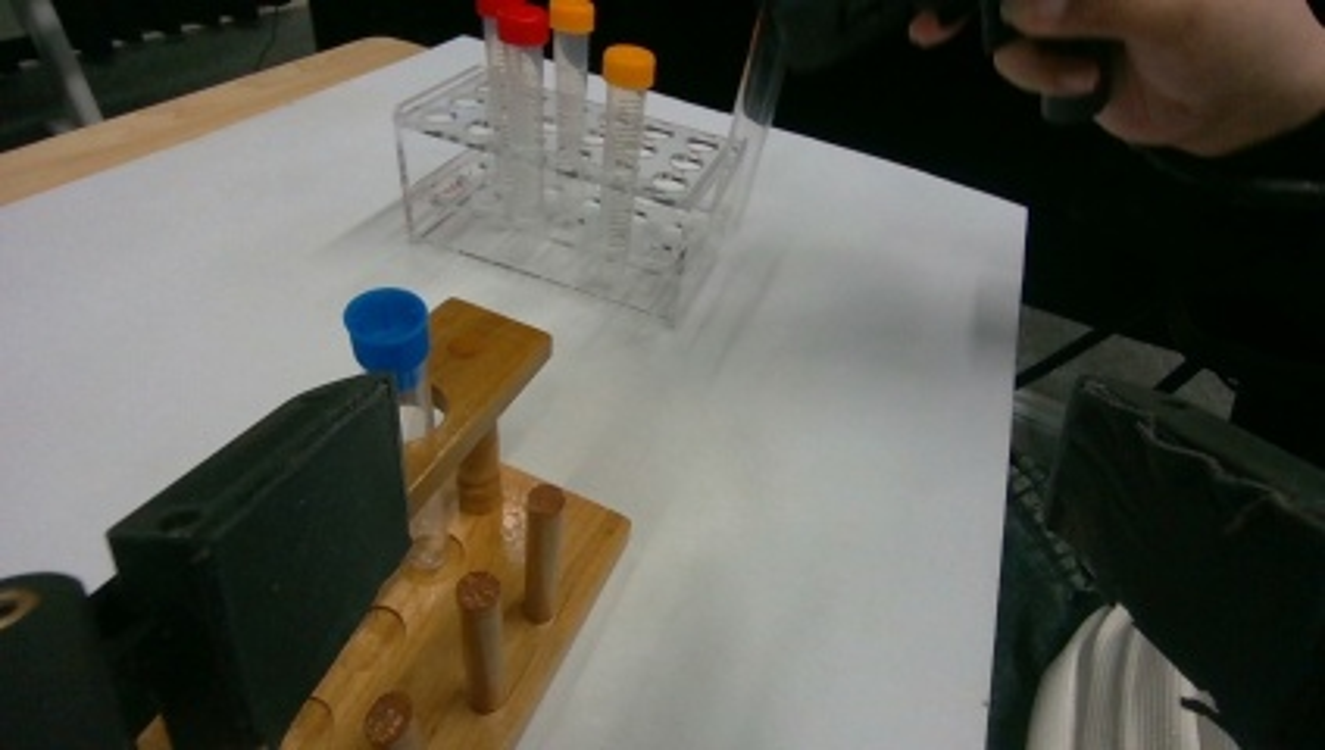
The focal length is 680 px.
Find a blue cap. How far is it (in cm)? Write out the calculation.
Position in the image: (389, 310)
Edge pixels: (350, 342), (428, 335)
Apparent span = √((428 - 350)² + (342 - 335)²) = 78 px
True span ≈ 1.5 cm
Depth = focal length × true span / apparent span = 680 × 1.5 / 78 = 13.1 cm
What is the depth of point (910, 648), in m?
0.231
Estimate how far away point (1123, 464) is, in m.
0.077
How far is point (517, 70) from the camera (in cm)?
29.3
